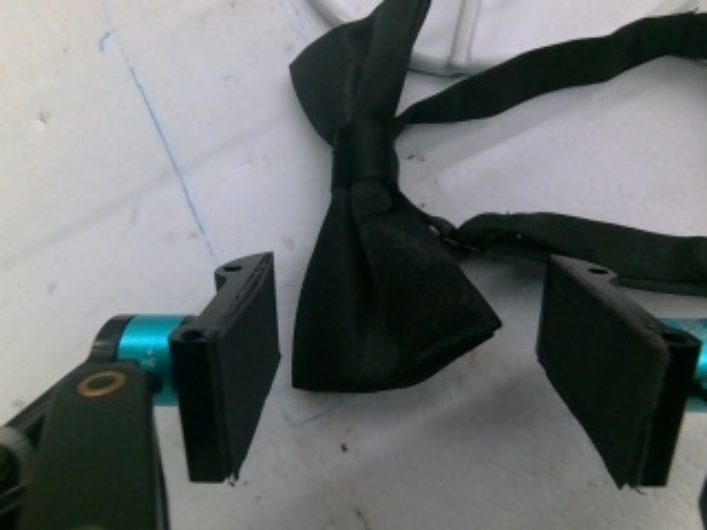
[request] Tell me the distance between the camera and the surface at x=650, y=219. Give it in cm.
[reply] Looks like 11.6 centimeters.
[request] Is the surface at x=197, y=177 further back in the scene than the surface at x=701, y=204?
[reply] Yes
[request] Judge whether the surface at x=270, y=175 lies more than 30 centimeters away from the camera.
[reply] No
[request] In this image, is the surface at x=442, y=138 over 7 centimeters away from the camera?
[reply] Yes
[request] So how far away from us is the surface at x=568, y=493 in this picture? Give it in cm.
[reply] Depth: 10.0 centimeters.
